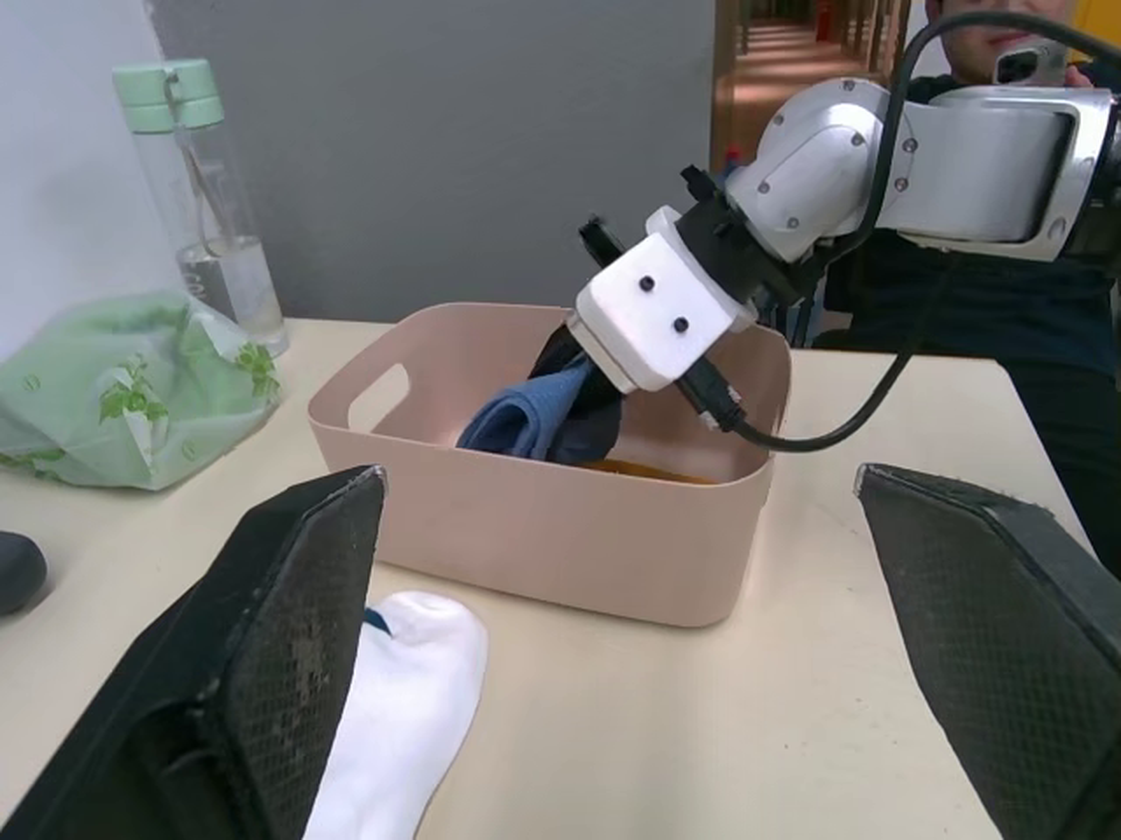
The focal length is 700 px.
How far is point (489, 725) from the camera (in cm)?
29.8
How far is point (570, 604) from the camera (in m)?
0.341
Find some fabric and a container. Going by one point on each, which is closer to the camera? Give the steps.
Fabric: at (410, 707), depth ~ 30.1 cm
Container: at (169, 100), depth ~ 51.3 cm
Comparison: 30.1 < 51.3
Closer to the camera: fabric
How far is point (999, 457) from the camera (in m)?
0.425
